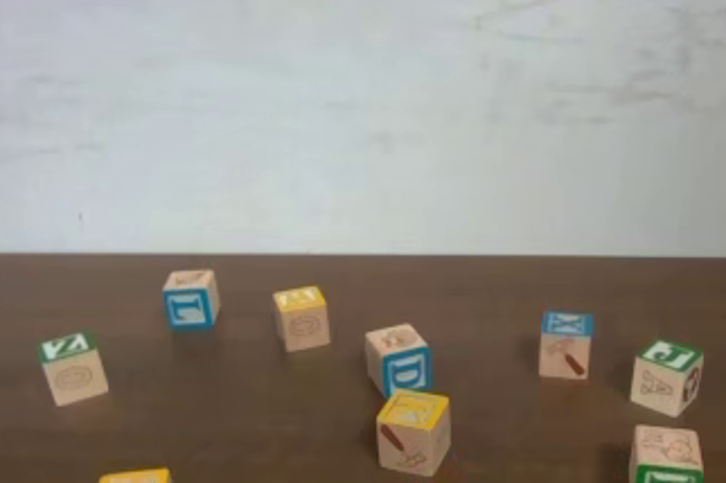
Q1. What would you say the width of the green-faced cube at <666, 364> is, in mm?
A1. 37 mm

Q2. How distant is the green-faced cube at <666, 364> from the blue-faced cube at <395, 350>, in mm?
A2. 157 mm

